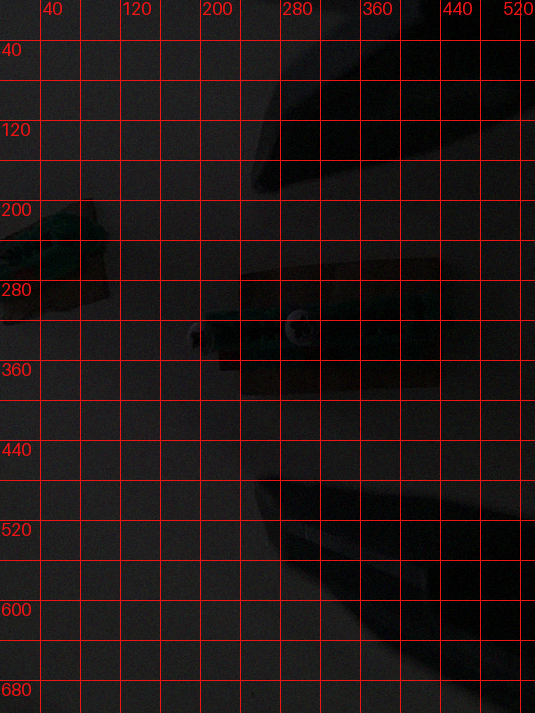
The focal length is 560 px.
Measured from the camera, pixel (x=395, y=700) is 4.4 inches away.
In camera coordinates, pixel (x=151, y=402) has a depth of 5.3 inches.
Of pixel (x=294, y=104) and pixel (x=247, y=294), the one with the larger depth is pixel (x=247, y=294).
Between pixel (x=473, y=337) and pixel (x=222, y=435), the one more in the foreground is pixel (x=473, y=337).
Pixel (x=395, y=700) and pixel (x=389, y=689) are 0.1 inches apart.
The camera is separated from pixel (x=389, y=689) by 4.5 inches.
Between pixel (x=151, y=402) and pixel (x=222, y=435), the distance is 0.8 inches.
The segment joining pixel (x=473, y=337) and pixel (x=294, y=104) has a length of 2.0 inches.
